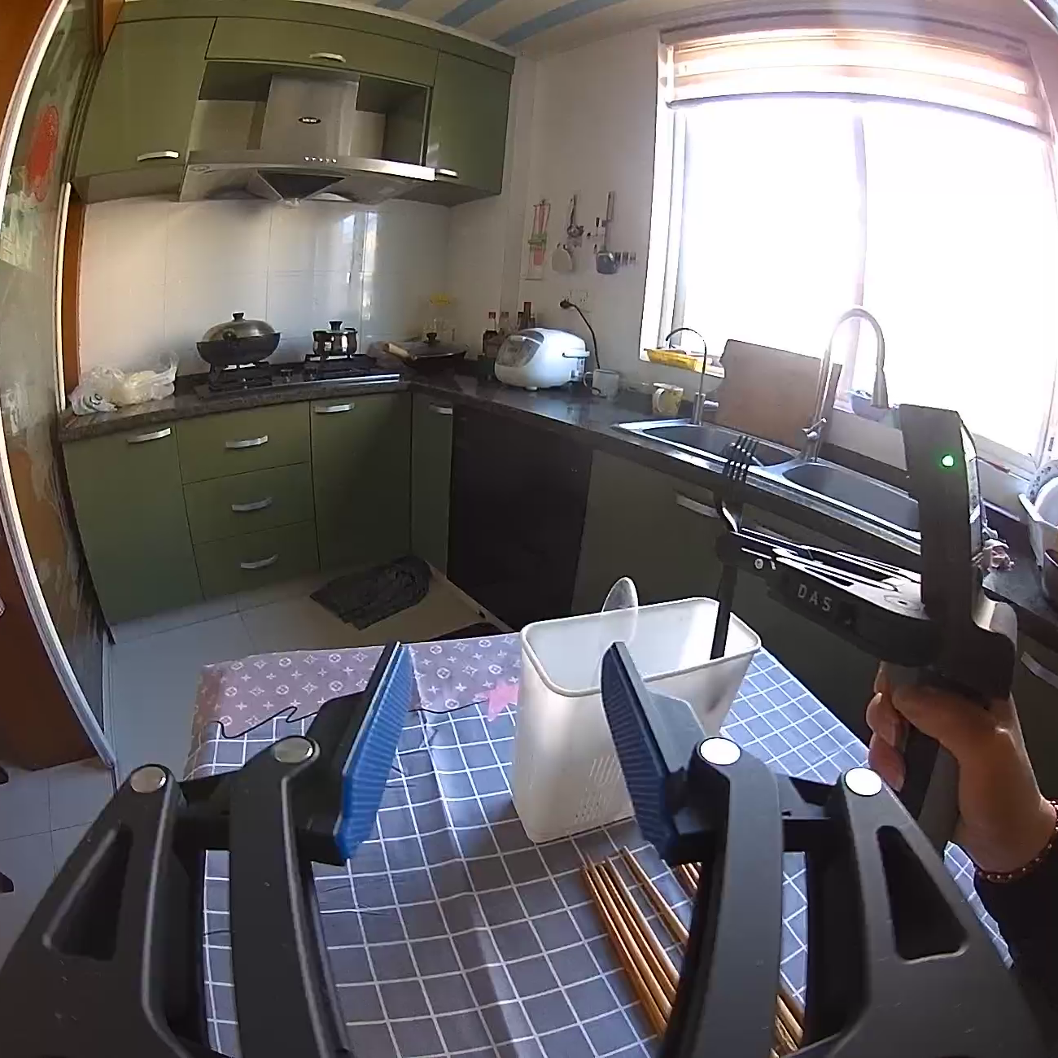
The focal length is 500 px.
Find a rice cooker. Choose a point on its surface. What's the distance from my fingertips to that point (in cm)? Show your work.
Where the fingertips would meet: at (503, 664), depth: about 13.1 cm
Rice cooker: at (539, 356), depth: about 159.1 cm
Ahead = object depth - fingertip depth = 159.1 - 13.1 = 146.0 cm
Right of the fingertips: about 11.6 cm
Down from the fingertips: about -62.3 cm
Total distance = sqrt(ahead^2 + right^2 + down^2) = sqrt(146.0^2 + 11.6^2 + (-62.3)^2) = 159.2 cm
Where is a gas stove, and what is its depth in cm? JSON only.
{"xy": [297, 375], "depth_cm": 166.0}
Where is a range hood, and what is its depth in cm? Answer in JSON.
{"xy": [305, 155], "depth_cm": 123.3}
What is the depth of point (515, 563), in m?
1.514
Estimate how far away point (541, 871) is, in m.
0.279
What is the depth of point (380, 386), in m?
1.678
